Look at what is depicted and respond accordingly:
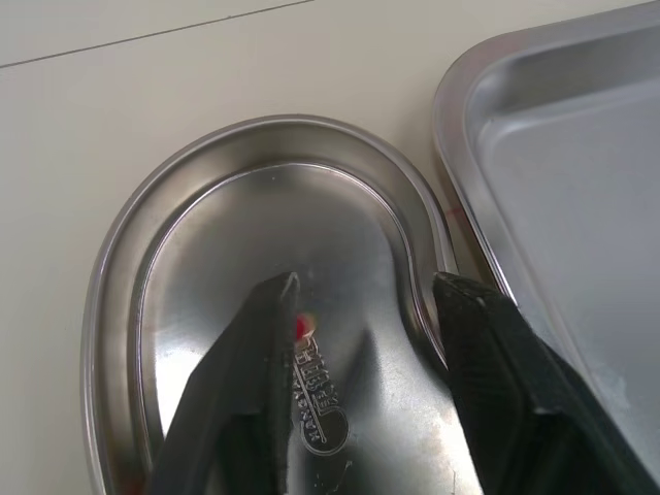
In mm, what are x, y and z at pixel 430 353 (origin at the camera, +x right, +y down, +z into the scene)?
(30, 32, 124)

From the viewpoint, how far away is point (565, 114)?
174 mm

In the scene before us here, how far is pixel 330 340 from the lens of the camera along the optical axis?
0.125 m

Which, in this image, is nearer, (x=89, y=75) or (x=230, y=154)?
(x=230, y=154)

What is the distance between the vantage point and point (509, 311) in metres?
0.073

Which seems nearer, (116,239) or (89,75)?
(116,239)

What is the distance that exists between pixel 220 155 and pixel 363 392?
0.296 feet

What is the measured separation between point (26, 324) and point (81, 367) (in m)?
0.048

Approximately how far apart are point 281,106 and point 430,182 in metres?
0.073

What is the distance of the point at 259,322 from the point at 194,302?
0.217 feet

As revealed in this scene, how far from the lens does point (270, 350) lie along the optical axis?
6.6 cm

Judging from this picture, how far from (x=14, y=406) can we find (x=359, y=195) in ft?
0.426

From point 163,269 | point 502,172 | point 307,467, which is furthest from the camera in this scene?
point 502,172

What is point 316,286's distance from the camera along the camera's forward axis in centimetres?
13.3

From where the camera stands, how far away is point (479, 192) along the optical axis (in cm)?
13.7

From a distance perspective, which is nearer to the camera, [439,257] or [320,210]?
[439,257]

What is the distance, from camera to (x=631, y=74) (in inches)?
6.84

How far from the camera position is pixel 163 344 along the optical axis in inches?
4.89

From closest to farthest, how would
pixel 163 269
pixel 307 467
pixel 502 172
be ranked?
pixel 307 467 → pixel 163 269 → pixel 502 172

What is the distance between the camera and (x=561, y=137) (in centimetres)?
17.0

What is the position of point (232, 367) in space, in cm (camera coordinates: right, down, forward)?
(-1.5, 1.9, 6.3)

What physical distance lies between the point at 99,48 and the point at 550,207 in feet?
0.691

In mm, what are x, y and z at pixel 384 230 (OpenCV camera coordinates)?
(18, -6, 141)
